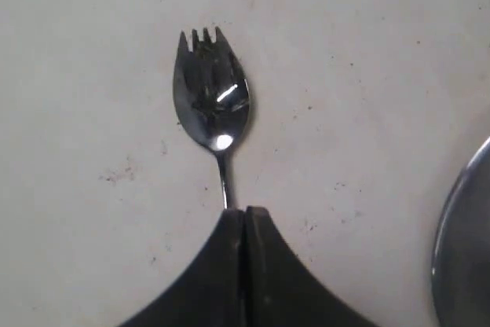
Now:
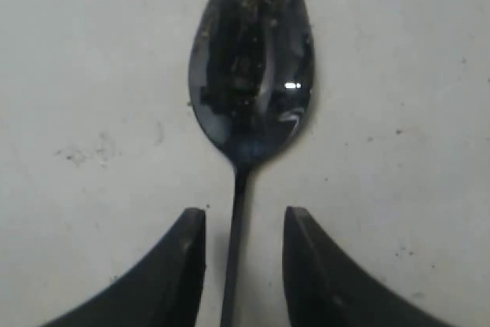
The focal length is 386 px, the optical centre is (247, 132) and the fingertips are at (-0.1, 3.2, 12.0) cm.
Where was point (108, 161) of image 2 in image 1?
[135, 175]
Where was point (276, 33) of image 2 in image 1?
[219, 66]
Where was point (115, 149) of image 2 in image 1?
[137, 165]
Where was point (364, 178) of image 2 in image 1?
[299, 142]
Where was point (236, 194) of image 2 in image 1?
[221, 173]
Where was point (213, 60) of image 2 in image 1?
[188, 91]
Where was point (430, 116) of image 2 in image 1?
[324, 94]
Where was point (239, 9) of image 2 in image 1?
[195, 58]
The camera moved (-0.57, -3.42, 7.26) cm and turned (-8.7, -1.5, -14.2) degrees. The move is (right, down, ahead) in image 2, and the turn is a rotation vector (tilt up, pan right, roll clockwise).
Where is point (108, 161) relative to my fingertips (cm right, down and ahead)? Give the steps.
Same point in image 1: (135, 175)
Lens distortion: small
With the camera's turn undone = (135, 175) rotated by (8.7, 1.5, 14.2) degrees = (146, 89)
Parallax in y = 89 - 161 = -72 px
Pixels from centre = 89 - 132 = -43 px
Depth = (focal length × move down - pixels from centre × move ahead) / parallax = (386 × (-3.42) - (-43) × 7.26) / (-72) = (-1320.12 - (-312.18)) / (-72) = -1007.94 / (-72) = 14.0 cm
Right of the camera = (x - centre x) × depth / focal length = (108 - 247) × 14.0 / 386 = -5.0 cm
Down from the camera = (y - centre y) × depth / focal length = (161 - 132) × 14.0 / 386 = 1.1 cm
Offset = (right, down, depth) - fingertips = (-5.0, 1.1, 14.0) - (-0.1, 3.2, 12.0) = (-4.9, -2.1, 2.0) cm
Between the fingers? no
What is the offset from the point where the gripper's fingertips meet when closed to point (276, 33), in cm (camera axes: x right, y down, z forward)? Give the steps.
Same point in image 1: (219, 66)
Lens distortion: small
With the camera's turn undone = (219, 66) rotated by (8.7, 1.5, 14.2) degrees = (253, 0)
Parallax in y = 0 - 33 = -33 px
Pixels from centre = 0 - 132 = -132 px
Depth = (focal length × move down - pixels from centre × move ahead) / parallax = (386 × (-3.42) - (-132) × 7.26) / (-33) = (-1320.12 - (-958.32)) / (-33) = -361.8 / (-33) = 11.0 cm
Right of the camera = (x - centre x) × depth / focal length = (276 - 247) × 11.0 / 386 = 0.8 cm
Down from the camera = (y - centre y) × depth / focal length = (33 - 132) × 11.0 / 386 = -2.8 cm
Offset = (right, down, depth) - fingertips = (0.8, -2.8, 11.0) - (-0.1, 3.2, 12.0) = (0.9, -6.0, -1.0) cm
Between the fingers? no
